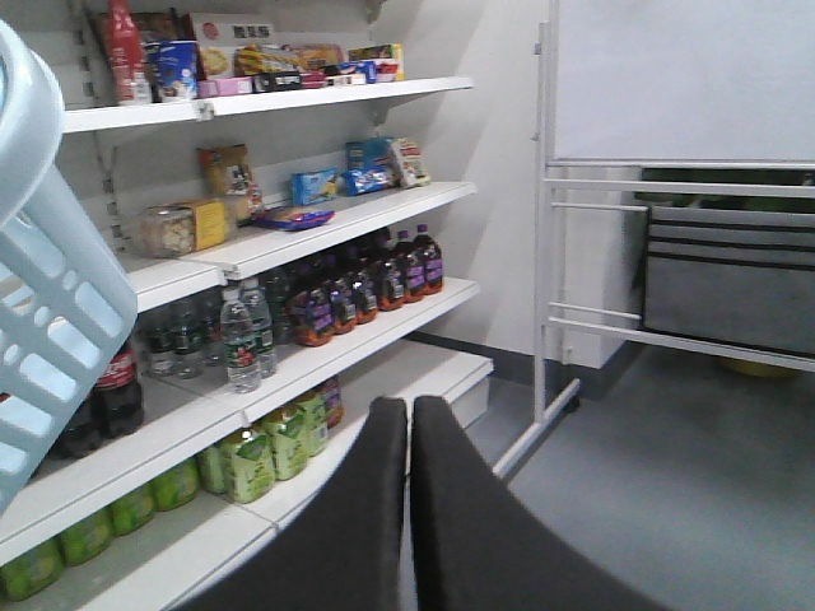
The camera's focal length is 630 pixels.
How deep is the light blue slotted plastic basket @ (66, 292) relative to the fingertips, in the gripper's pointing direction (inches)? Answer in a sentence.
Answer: The forward distance from the fingertips along the gripper's axis to the light blue slotted plastic basket @ (66, 292) is 4.5 inches.
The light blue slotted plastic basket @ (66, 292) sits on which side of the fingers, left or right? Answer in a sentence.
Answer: The lateral correction needed for the light blue slotted plastic basket @ (66, 292) is to the left.
